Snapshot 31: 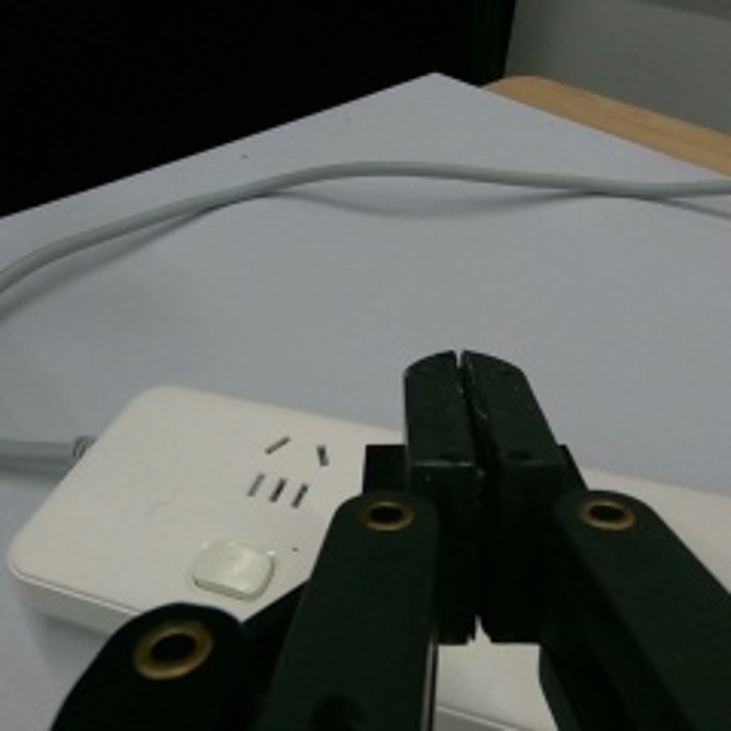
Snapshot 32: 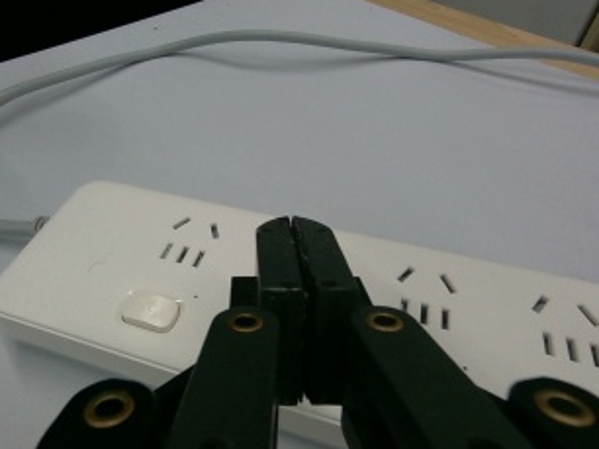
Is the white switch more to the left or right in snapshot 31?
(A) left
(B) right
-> (A) left
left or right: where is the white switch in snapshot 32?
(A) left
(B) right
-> (A) left
